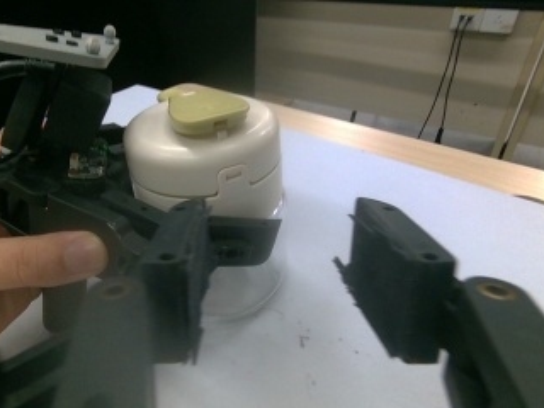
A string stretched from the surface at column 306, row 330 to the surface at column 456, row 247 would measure 13.1 cm.
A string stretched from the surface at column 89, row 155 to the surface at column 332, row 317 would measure 16.1 cm.
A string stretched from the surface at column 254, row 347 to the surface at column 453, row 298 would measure 15.2 cm.
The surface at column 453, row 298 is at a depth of 7.5 cm.
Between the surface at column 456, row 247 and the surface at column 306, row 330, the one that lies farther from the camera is the surface at column 456, row 247.
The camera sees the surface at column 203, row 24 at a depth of 107.3 cm.
